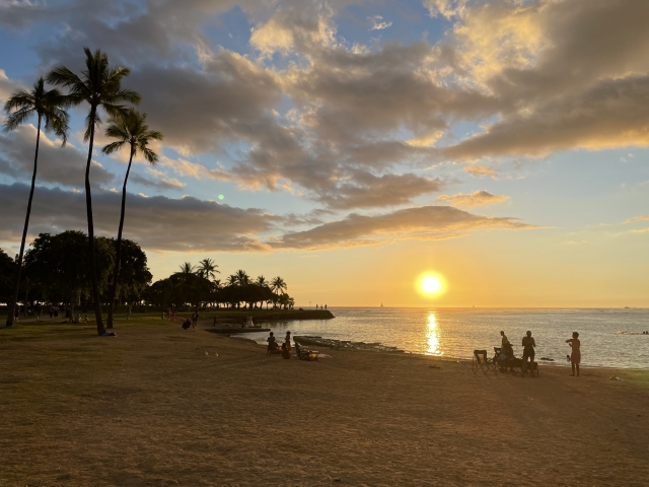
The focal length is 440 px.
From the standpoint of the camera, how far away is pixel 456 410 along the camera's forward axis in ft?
38.8

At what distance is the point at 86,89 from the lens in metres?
26.4

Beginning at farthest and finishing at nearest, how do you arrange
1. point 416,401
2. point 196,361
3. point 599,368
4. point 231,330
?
point 231,330 > point 599,368 > point 196,361 > point 416,401

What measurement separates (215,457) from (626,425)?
973cm

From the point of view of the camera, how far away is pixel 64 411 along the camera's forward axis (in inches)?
388

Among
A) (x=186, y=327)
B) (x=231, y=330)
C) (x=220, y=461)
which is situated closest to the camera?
(x=220, y=461)

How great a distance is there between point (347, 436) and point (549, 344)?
51999 mm

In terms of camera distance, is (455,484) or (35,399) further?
(35,399)

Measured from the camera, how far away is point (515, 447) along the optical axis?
8555 mm

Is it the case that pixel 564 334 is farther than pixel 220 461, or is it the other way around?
pixel 564 334

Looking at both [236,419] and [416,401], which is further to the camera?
[416,401]

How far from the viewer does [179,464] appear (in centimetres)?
705

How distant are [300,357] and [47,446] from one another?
52.7ft

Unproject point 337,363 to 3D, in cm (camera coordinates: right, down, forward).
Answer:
(64, 603, 2227)

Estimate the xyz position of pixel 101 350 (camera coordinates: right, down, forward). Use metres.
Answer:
(-10.72, 5.15, 21.36)

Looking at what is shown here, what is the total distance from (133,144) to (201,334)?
19.2 meters

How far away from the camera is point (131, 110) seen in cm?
2802

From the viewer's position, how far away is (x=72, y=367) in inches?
618

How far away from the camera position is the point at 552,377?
18.8 meters

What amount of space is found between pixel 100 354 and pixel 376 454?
16206mm

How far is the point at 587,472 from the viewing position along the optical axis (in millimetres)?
7344

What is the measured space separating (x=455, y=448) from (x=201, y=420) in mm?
5361

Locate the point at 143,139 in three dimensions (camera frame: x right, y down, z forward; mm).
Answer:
(-12763, -7329, 31281)
